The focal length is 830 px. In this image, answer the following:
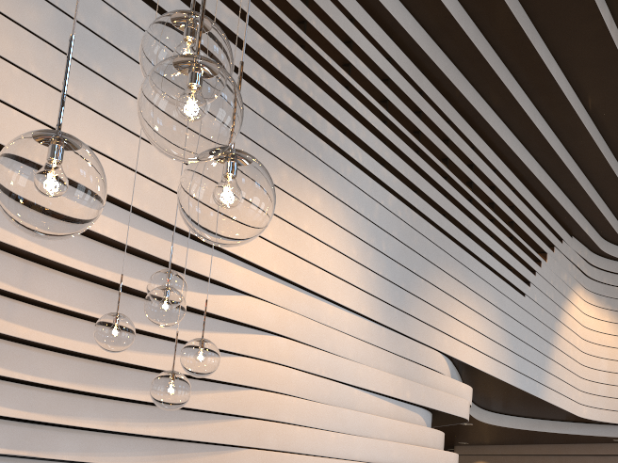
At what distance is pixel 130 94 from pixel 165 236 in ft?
2.36

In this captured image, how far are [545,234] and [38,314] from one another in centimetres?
731

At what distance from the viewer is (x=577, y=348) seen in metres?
11.0

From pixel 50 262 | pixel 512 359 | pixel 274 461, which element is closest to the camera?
pixel 50 262

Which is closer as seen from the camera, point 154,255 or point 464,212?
point 154,255

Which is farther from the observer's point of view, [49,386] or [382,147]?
[382,147]

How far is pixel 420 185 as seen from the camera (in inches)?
278

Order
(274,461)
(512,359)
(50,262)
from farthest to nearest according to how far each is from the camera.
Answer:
1. (512,359)
2. (274,461)
3. (50,262)

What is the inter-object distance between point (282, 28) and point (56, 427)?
2920mm

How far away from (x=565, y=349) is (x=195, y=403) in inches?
273

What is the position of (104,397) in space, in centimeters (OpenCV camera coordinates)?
(-114, 92, 459)

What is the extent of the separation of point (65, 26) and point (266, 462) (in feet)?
8.53

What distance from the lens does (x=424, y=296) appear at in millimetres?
6967

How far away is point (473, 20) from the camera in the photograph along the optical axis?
729 cm

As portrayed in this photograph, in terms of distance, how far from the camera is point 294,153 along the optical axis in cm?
549

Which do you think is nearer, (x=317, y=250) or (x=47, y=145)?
(x=47, y=145)

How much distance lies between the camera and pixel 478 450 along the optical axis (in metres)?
15.1

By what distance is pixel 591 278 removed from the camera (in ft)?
37.8

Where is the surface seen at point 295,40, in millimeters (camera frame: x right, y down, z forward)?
(-84, -1244, 5802)

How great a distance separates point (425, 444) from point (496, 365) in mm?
2245

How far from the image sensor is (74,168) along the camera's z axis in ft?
4.22

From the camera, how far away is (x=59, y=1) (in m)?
3.99

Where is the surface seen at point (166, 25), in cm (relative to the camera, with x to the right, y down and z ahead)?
(-25, -35, 154)
